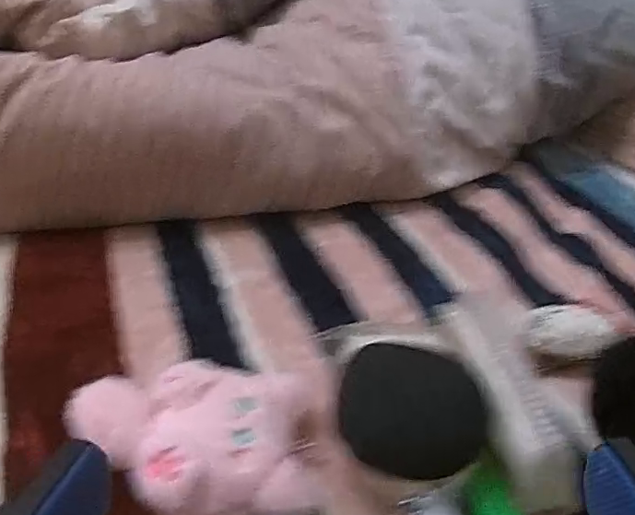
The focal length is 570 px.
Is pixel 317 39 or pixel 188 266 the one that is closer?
pixel 188 266

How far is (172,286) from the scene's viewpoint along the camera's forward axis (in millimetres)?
346

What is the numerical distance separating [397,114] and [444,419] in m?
0.263

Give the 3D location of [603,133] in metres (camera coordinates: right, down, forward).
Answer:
(0.306, -0.137, 0.544)

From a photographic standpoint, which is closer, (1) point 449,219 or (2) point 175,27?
(1) point 449,219

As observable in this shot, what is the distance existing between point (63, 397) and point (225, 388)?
97 millimetres

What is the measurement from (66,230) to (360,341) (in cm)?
24.7

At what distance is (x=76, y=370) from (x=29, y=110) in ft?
0.588

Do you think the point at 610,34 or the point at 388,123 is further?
the point at 610,34

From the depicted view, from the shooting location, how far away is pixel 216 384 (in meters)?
0.237

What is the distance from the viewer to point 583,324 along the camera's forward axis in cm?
28.4

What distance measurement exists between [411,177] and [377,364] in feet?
0.733

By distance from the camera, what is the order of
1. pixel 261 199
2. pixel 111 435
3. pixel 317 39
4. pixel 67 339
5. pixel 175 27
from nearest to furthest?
pixel 111 435 → pixel 67 339 → pixel 261 199 → pixel 317 39 → pixel 175 27

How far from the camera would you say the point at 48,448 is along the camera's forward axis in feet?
0.782

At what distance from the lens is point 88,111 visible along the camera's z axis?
34.4 cm

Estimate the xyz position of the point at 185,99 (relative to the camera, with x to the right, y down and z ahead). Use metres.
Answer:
(-0.089, -0.107, 0.364)

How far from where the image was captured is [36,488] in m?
0.087

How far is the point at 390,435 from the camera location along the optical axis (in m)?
0.210

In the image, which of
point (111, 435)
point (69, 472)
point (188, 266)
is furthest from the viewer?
point (188, 266)

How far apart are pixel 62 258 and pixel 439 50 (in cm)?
33.2

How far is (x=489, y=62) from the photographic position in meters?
0.441

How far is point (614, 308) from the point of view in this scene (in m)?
0.342

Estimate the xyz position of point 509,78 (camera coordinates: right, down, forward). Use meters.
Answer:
(0.161, -0.153, 0.443)
